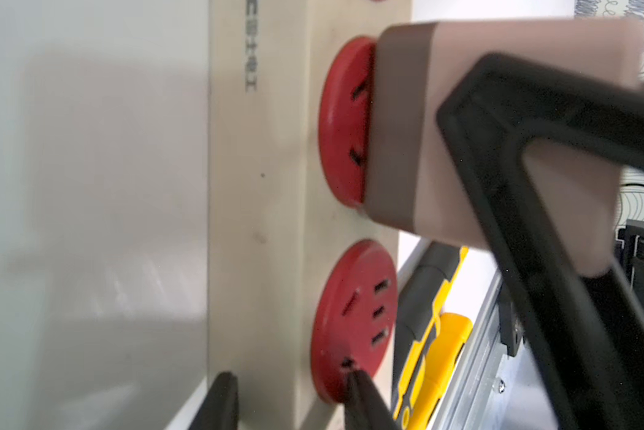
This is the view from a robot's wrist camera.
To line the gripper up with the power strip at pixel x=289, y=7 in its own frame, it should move 0.1 cm to the left and 7.7 cm up.
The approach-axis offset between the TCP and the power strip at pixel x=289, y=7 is 1.8 cm.
